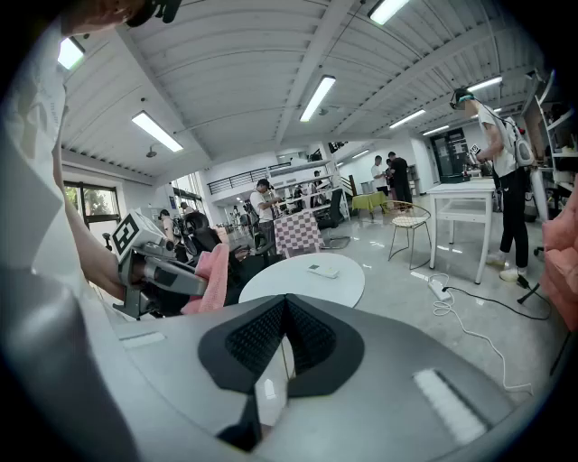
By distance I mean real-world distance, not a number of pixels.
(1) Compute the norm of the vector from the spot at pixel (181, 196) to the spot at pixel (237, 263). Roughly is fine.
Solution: 5.5 m.
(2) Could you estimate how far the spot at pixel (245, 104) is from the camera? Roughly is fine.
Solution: 1.9 m.
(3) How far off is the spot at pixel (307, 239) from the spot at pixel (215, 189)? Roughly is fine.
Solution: 4.8 m.
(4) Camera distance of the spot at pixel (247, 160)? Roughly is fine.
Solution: 5.3 m.
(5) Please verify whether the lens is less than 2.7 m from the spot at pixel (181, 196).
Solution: No.
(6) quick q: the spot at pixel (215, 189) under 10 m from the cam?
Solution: Yes.
